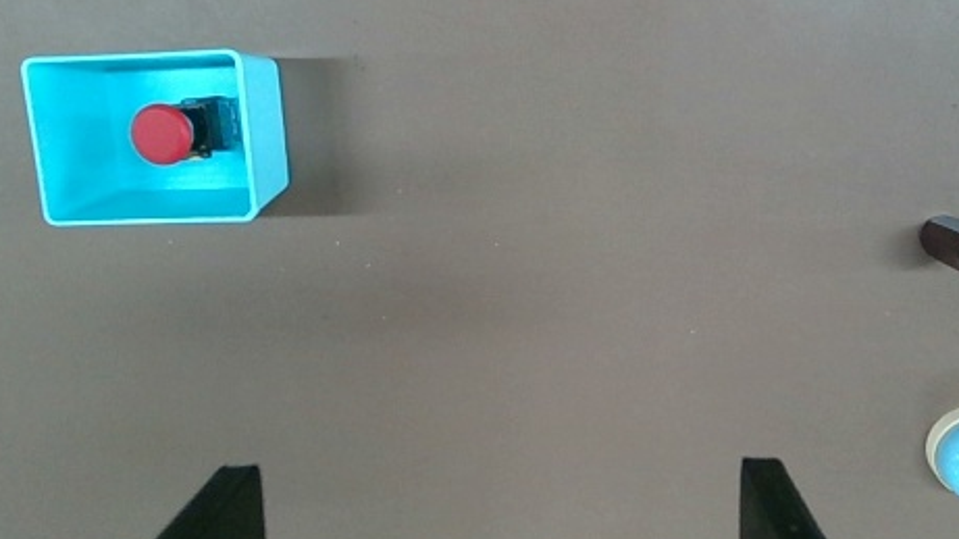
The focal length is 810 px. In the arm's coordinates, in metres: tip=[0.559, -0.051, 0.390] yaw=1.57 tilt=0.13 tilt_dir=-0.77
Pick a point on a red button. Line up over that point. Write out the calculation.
Red button: pixel (161, 130)
Spot straight below the gripper: (595, 161)
Offset right in the image ~ -0.263 m
Offset up in the image ~ 0.033 m
Image right, in the arm's axes = (cos(yaw), sin(yaw)) = (cos(1.57), sin(1.57)) = (0.001, 1.000)
Image up, in the arm's axes = (-sin(yaw), cos(yaw)) = (-1.000, 0.001)
Move = offset right * image right + offset up * image up = -0.263 * (0.001, 1.000) + 0.033 * (-1.000, 0.001) = (-0.033, -0.263) m
Target = tip + move = (0.559, -0.051) + (-0.033, -0.263) = (0.526, -0.314) m
Length of the move = sqrt((-0.033)**2 + (-0.263)**2) = 0.265 m
Already lined up (within 0.02 m)? 0.265 >= 0.02, so no
